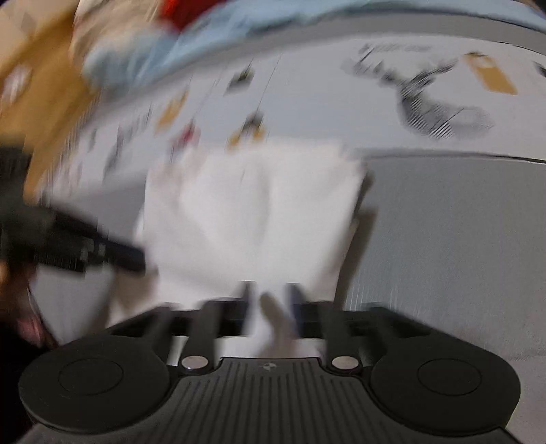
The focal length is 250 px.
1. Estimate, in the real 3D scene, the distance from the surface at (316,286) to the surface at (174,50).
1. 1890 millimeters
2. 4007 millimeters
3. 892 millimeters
3. 892 millimeters
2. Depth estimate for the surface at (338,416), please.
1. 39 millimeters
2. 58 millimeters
1. 39 millimeters
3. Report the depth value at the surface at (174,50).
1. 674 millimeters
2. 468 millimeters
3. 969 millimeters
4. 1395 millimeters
1. 674 millimeters
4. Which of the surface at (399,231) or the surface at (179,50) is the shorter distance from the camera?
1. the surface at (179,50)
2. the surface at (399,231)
2. the surface at (399,231)
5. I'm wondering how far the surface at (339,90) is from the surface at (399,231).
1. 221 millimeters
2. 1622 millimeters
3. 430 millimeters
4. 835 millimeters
1. 221 millimeters
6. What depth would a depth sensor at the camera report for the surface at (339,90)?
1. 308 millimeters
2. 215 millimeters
1. 308 millimeters
